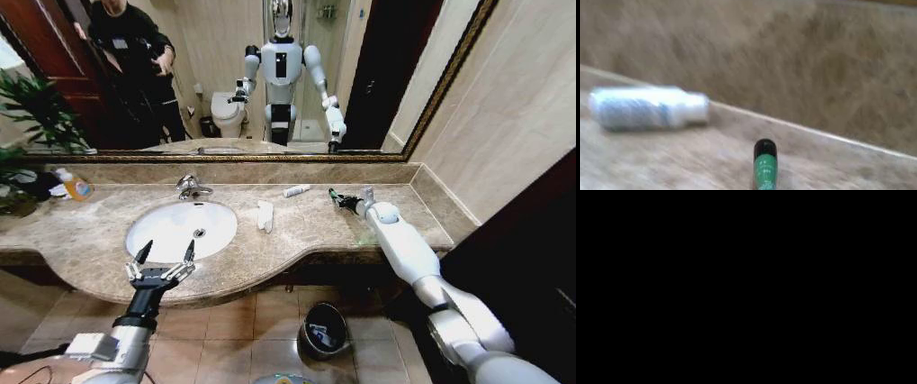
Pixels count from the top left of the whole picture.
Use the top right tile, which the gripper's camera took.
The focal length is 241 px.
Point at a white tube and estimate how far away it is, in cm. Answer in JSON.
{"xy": [649, 107], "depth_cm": 29.2}
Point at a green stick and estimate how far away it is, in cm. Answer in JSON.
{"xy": [765, 183], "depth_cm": 20.8}
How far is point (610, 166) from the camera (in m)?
0.27
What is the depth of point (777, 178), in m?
0.26
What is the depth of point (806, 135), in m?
0.31
